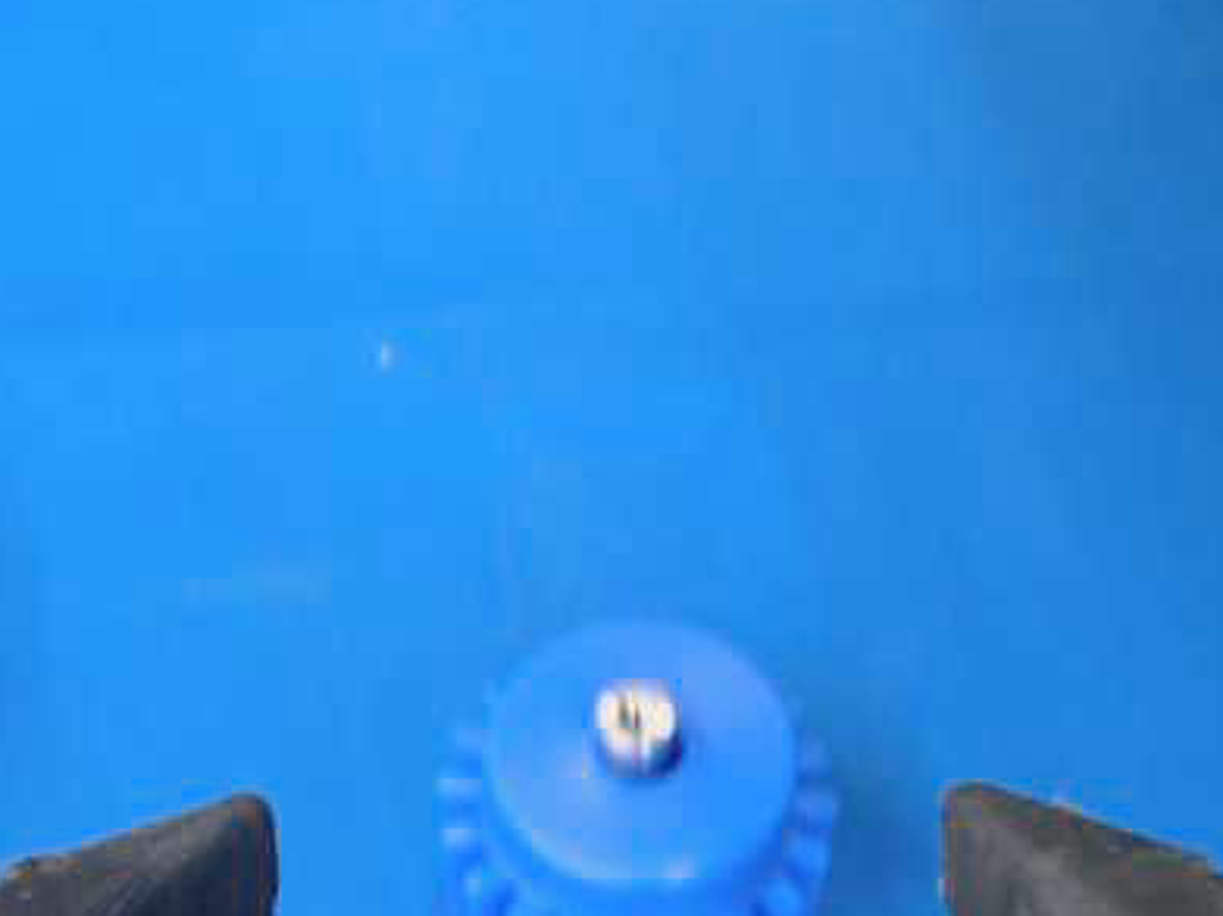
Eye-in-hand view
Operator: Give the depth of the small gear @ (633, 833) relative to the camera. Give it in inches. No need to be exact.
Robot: 12 in
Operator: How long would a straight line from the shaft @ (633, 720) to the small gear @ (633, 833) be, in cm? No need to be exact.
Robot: 2 cm
